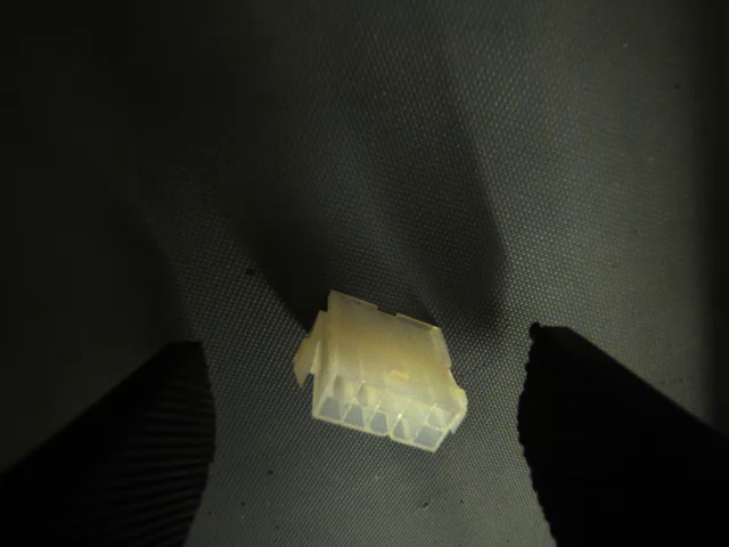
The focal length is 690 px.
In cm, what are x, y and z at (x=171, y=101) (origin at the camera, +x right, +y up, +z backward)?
(-3.4, 3.0, -12.1)

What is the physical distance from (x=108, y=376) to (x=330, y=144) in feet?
0.219

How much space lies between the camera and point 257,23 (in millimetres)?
117

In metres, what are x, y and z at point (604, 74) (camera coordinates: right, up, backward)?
(0.043, 0.036, -0.127)

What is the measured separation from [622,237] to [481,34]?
0.051 meters

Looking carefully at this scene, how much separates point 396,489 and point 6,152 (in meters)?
0.109

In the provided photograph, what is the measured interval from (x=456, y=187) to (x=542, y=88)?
24mm

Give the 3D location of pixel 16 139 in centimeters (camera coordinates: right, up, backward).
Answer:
(-6.1, 2.4, -12.1)

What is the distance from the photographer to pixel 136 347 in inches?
5.55

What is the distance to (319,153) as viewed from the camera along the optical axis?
0.128 meters

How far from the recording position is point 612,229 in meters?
0.141

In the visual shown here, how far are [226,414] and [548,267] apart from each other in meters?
0.075

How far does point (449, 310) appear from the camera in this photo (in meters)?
0.145

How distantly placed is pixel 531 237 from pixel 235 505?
91 mm

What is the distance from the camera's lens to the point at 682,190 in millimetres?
139

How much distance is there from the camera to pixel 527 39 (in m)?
0.123

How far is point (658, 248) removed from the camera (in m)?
0.144

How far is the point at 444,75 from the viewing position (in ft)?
0.407
